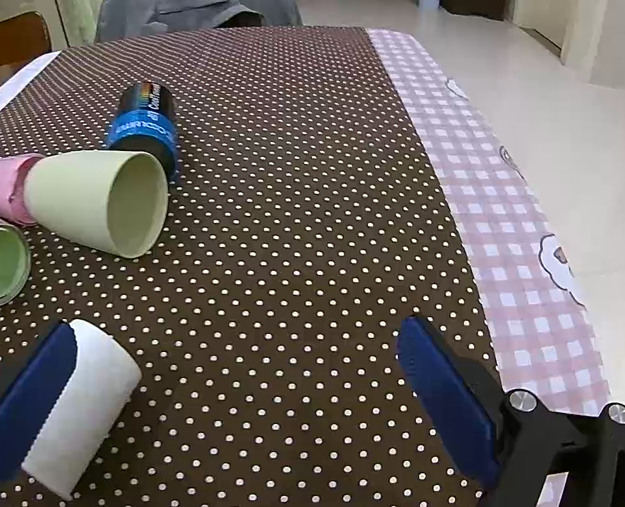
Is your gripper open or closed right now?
My gripper is open, with its two blue-padded fingers spread wide apart.
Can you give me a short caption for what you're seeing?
Cups and other small items lie on a table with a brown polka-dot cloth.
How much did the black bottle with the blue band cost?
I can't tell what the bottle cost just from looking at it.
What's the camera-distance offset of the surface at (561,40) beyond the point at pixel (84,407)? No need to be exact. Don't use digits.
two hundred fifty-nine centimetres
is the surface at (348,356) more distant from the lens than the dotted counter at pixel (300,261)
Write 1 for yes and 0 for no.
0
